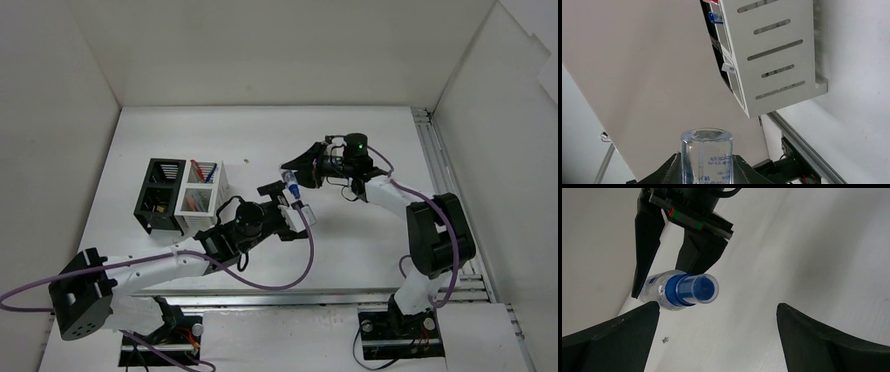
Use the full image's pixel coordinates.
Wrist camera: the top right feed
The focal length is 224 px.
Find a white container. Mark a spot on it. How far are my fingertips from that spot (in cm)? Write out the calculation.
Where the fingertips would meet: at (706, 156), depth ~ 14.9 cm
White container: at (777, 53), depth ~ 30.4 cm
Ahead = object depth - fingertip depth = 30.4 - 14.9 = 15.5 cm
Right of the fingertips ~ 9.6 cm
Down from the fingertips ~ -12.0 cm
Straight-line distance = sqrt(ahead**2 + right**2 + down**2) = sqrt(15.5**2 + 9.6**2 + (-12.0)**2) = 21.8 cm
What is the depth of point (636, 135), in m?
0.797
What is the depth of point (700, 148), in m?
0.127
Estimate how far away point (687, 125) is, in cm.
81.5
